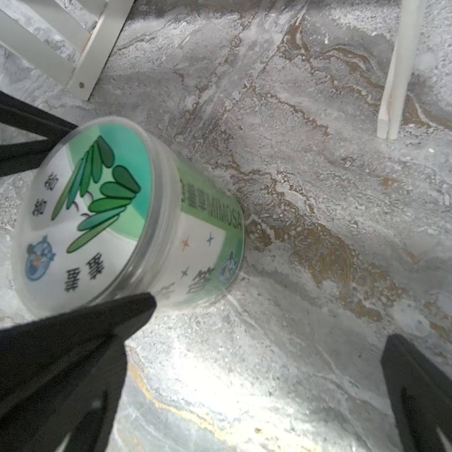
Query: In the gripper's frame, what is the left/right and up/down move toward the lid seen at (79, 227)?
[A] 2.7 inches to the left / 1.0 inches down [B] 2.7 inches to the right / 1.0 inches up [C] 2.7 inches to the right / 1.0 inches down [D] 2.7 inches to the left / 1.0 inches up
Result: [D]
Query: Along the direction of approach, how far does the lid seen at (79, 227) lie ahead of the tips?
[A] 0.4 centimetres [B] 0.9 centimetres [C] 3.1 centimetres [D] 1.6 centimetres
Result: [C]
